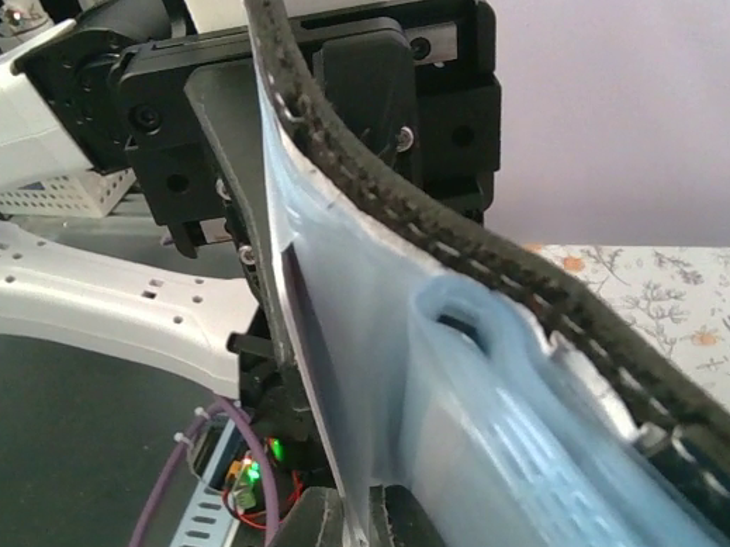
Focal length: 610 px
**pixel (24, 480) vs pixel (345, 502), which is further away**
pixel (24, 480)

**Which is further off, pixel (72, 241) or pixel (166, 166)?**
pixel (72, 241)

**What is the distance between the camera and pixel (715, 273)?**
53.9 cm

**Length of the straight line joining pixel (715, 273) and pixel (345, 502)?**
55.2 cm

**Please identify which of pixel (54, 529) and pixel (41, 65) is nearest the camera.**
pixel (41, 65)

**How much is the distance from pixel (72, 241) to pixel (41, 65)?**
55.7 cm

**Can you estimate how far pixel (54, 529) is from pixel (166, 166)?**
40.1 cm

